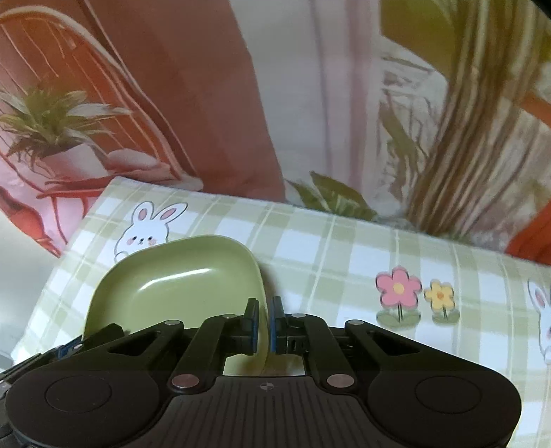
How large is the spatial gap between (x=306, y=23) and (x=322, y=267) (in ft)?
0.62

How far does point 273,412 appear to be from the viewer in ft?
0.14

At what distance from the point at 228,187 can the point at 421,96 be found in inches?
9.47

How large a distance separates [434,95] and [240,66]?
14.2cm

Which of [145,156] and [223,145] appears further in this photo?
[145,156]

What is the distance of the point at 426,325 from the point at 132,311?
23.6 cm

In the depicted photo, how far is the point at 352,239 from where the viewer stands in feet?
0.77

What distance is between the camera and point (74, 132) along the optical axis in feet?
0.85

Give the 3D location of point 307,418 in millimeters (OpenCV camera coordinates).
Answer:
(7, 39, 42)

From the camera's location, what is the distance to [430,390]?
45mm

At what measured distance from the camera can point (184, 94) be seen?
0.20m

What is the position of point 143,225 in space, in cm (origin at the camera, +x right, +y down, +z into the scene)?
(-15.1, -0.1, 27.7)

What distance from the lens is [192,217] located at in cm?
27.4

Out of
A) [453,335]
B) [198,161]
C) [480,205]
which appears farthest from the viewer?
[198,161]

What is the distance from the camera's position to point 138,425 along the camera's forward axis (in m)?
0.04

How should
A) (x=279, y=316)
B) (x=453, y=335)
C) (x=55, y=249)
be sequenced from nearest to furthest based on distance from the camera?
(x=279, y=316), (x=453, y=335), (x=55, y=249)

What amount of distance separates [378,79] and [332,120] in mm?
55

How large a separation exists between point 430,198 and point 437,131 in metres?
0.08

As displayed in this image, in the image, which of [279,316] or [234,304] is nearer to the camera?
[279,316]

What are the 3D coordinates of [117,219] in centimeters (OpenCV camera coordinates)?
(-19.7, -0.9, 29.0)

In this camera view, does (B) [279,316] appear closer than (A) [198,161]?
Yes

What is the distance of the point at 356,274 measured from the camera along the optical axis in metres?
0.21

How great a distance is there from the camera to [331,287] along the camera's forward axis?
8.15 inches
